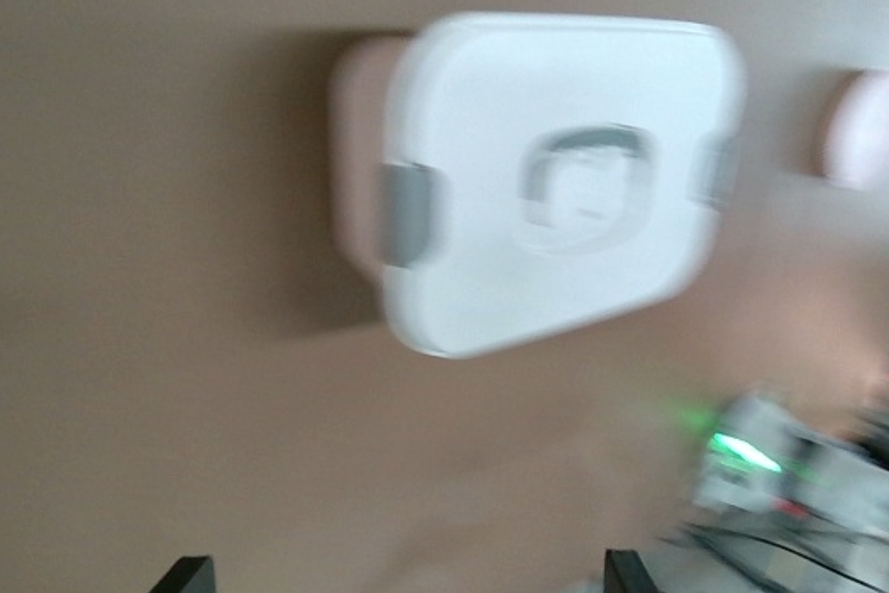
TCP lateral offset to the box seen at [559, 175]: 8.5 cm to the right
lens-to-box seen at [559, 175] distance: 47.5 cm
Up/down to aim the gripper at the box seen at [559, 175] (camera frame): Up
